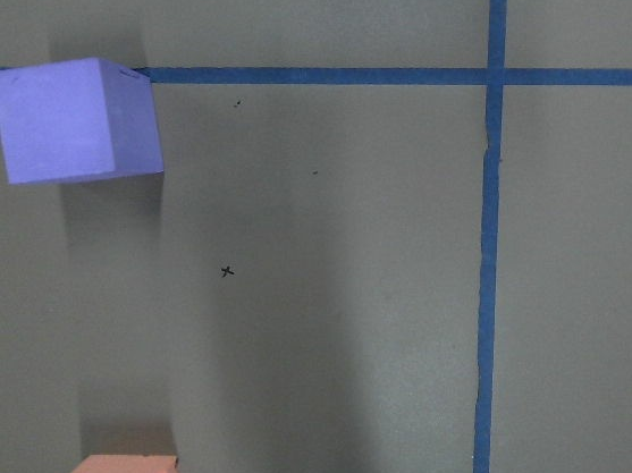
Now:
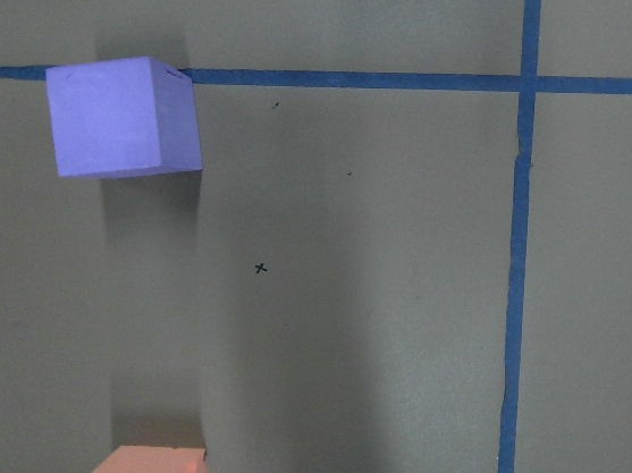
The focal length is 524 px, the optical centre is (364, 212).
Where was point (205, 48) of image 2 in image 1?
[163, 46]
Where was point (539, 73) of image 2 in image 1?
[506, 65]
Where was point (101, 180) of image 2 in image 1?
[59, 187]
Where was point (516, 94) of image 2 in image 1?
[484, 87]
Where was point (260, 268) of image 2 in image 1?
[226, 271]
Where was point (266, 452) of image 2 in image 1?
[238, 457]
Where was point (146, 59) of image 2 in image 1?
[96, 60]
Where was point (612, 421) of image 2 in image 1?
[587, 416]
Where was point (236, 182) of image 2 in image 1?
[199, 183]
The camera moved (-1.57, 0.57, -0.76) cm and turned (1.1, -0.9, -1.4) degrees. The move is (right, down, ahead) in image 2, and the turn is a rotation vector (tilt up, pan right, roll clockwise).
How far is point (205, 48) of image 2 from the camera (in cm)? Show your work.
In image 1: (163, 46)
Lens distortion: small
Corrected for the turn = (163, 46) rotated by (-1.1, 0.9, 1.4) degrees = (177, 53)
Shift in x = 177 - 205 = -28 px
Pixels from centre = 177 - 364 = -187 px
Depth = (focal length * move right - pixels from centre * move ahead) / shift = (524 * (-1.57) - (-187) * (-0.76)) / (-28) = (-822.68 - 142.12) / (-28) = -964.8 / (-28) = 34.5 cm
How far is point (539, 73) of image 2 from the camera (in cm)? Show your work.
In image 1: (506, 65)
Lens distortion: small
Corrected for the turn = (506, 65) rotated by (-1.1, 0.9, 1.4) degrees = (518, 79)
Shift in x = 518 - 539 = -21 px
Pixels from centre = 518 - 364 = 154 px
Depth = (focal length * move right - pixels from centre * move ahead) / shift = (524 * (-1.57) - 154 * (-0.76)) / (-21) = (-822.68 - (-117.04)) / (-21) = -705.64 / (-21) = 33.6 cm
